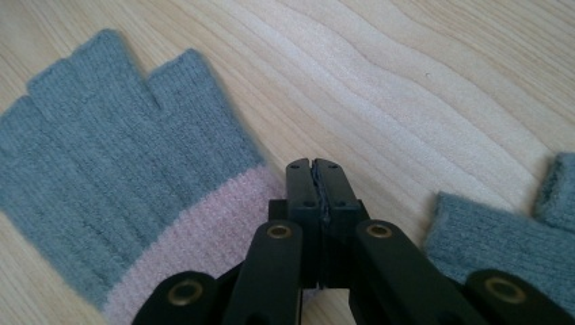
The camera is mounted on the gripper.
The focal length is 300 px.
- Tell me how far into the scene the surface at (213,125) sits, measured from the camera. (Unit: cm) Round it. Answer in a sentence.
- The range from the camera to the surface at (213,125) is 13 cm.
- Calculate the distance from the surface at (213,125) to the surface at (106,157). (Unit: cm) Round it. Answer in a sentence.
- A string stretched from the surface at (213,125) to the surface at (106,157) would measure 5 cm.
- Depth reading at the surface at (355,114) in cm? Round it. Answer in a sentence.
- From where the picture was taken, the surface at (355,114) is about 13 cm away.
- How far from the camera would you say the surface at (23,111) is in cm? Round it. Answer in a sentence.
- Measured from the camera, the surface at (23,111) is 14 cm away.
- does the camera sit more than 29 cm from the surface at (157,29)
Return a boolean.
- False
- The surface at (106,157) is how far from the camera in cm? Round it. Answer in a sentence.
- The z-distance from the camera to the surface at (106,157) is 13 cm.
- Find the depth of the surface at (140,205). (Unit: cm) Round it. Answer in a sentence.
- The camera sees the surface at (140,205) at a depth of 13 cm.
- Estimate the distance between the camera and the surface at (201,26). (Unit: cm) Round it. Answer in a sentence.
- The depth of the surface at (201,26) is 14 cm.
